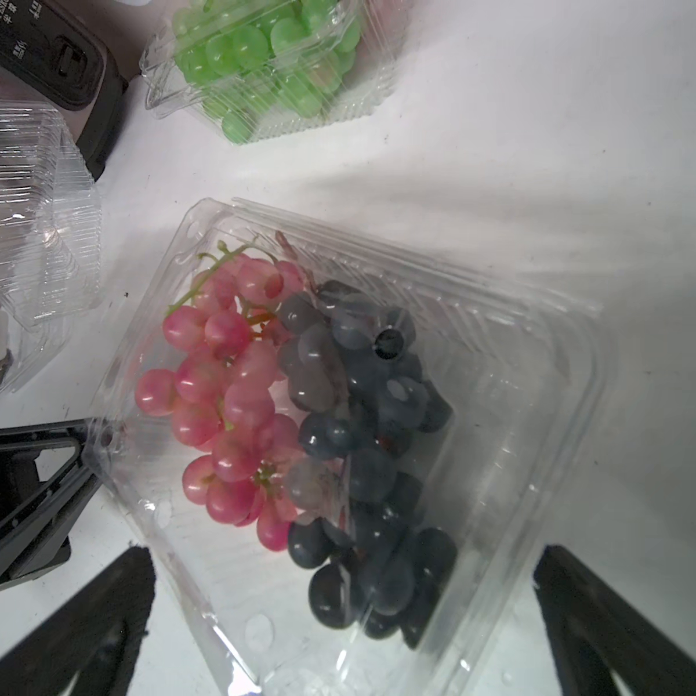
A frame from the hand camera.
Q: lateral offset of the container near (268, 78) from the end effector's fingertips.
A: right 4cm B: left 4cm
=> B: left 4cm
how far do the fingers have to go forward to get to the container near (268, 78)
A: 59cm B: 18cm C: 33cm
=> B: 18cm
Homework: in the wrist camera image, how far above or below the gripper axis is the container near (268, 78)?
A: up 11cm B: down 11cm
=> A: up 11cm
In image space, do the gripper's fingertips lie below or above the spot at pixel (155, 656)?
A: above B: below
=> A: above
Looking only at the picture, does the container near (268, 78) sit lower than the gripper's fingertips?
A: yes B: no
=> B: no
